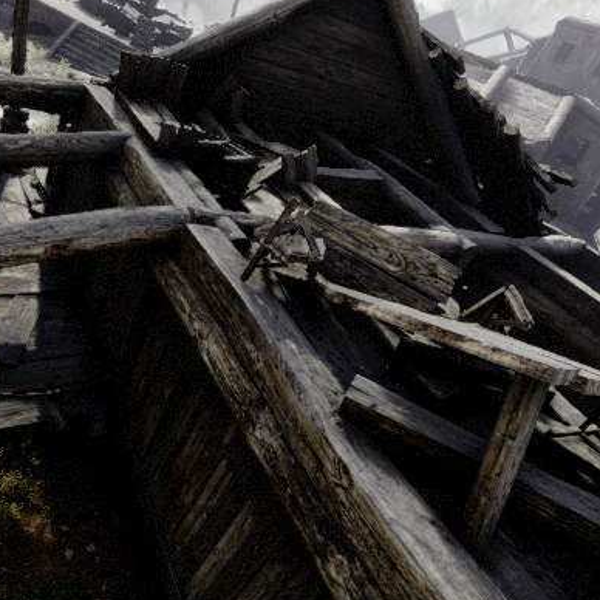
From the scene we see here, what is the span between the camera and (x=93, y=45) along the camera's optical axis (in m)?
20.7

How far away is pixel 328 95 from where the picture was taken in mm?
10758

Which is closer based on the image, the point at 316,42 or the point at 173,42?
the point at 316,42

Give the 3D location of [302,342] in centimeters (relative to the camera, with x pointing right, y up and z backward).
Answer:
(0, -36, -414)

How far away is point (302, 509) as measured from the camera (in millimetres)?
3443

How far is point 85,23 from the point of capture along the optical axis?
68.8 feet

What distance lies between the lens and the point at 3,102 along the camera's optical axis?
731cm

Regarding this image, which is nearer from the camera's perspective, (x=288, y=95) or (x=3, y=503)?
(x=3, y=503)

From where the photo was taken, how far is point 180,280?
4.91 metres

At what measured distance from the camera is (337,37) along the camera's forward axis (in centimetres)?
1009

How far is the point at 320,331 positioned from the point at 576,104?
18.9 m

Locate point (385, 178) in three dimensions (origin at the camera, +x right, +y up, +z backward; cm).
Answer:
(149, 219, -945)

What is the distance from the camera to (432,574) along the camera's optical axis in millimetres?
2802

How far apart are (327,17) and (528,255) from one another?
5698mm

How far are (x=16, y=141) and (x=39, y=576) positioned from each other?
5051mm

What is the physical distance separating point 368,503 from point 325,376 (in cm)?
107

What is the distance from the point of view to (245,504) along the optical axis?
4.14m

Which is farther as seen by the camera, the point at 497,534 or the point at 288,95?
the point at 288,95

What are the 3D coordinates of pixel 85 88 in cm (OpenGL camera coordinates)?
(-347, 340, -771)

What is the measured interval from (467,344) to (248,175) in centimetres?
409

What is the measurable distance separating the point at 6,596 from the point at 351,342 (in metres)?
4.21

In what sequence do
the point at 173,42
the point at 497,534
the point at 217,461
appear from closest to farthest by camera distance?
the point at 497,534 < the point at 217,461 < the point at 173,42

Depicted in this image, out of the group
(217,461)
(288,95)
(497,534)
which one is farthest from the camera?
(288,95)
